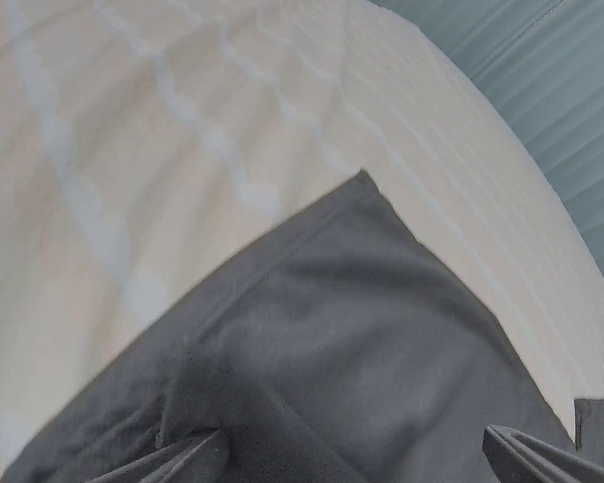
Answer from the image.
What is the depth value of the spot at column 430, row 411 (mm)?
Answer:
The spot at column 430, row 411 sits about 125 millimeters away.
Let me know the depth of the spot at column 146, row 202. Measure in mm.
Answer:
The spot at column 146, row 202 sits about 126 millimeters away.
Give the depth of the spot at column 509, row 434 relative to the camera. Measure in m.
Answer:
Roughly 0.060 meters from the viewpoint.
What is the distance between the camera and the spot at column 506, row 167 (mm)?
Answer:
About 483 millimeters.
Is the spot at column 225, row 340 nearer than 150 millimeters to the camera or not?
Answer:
Yes.
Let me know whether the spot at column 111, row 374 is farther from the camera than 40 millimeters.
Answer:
Yes.
